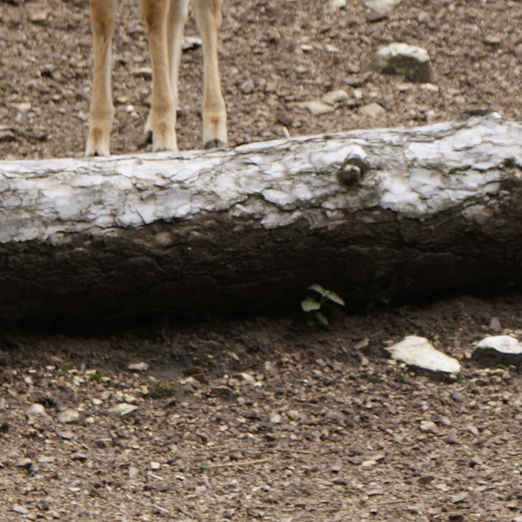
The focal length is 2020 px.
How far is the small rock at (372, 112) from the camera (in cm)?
1124.2
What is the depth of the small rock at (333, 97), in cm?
1153.9
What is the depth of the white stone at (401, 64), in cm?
1205.5
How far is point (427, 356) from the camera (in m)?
7.223
